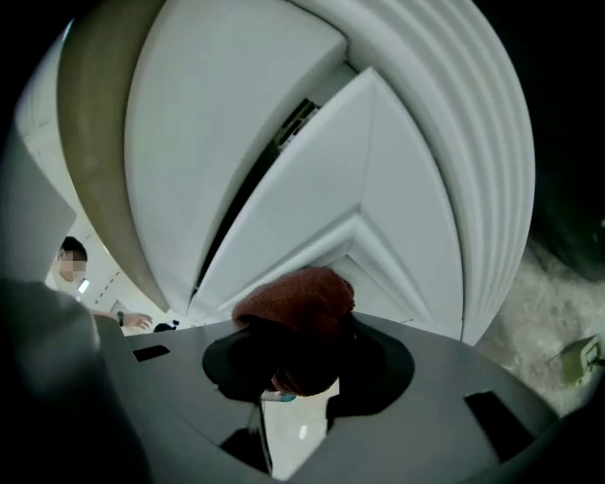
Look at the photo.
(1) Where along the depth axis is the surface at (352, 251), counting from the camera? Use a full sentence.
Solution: From the viewpoint of this photo, the surface at (352, 251) is 9.4 cm away.
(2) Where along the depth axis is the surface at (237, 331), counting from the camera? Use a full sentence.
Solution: From the viewpoint of this photo, the surface at (237, 331) is 7.0 cm away.
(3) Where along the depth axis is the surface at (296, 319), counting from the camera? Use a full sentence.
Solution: From the viewpoint of this photo, the surface at (296, 319) is 8.1 cm away.
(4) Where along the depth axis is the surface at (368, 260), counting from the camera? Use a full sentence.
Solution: From the viewpoint of this photo, the surface at (368, 260) is 9.4 cm away.
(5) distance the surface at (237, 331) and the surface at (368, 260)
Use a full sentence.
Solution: From the surface at (237, 331) to the surface at (368, 260) it is 9.4 cm.
